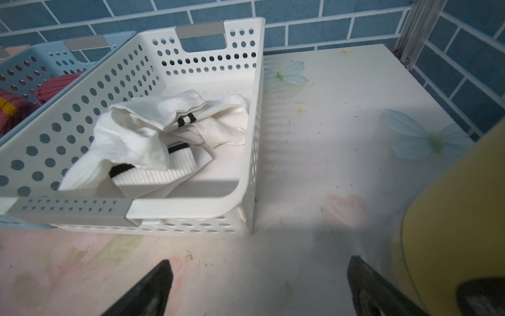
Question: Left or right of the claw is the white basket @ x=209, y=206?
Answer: left

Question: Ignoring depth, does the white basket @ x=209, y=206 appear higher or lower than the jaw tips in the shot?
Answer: higher

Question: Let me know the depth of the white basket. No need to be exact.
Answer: 95 mm

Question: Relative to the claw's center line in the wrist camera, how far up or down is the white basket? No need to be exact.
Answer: 26 mm up

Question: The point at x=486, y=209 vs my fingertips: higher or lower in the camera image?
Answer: higher

